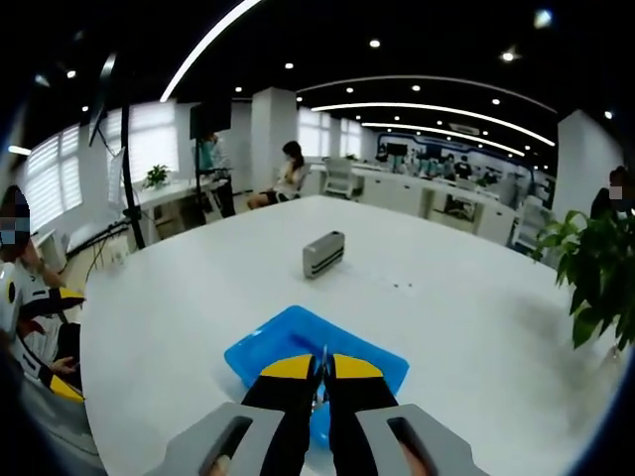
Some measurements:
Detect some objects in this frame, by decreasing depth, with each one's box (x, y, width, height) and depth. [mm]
computer monitor: [387, 143, 21, 14], 4821 mm
office chair: [322, 159, 32, 40], 2927 mm
white desk: [303, 165, 214, 80], 2322 mm
green potted plant: [145, 165, 23, 23], 2213 mm
white desk: [135, 178, 91, 67], 1489 mm
computer monitor: [190, 91, 41, 49], 1341 mm
gray rectangular box: [303, 231, 41, 48], 410 mm
blue plastic tray: [224, 305, 185, 143], 276 mm

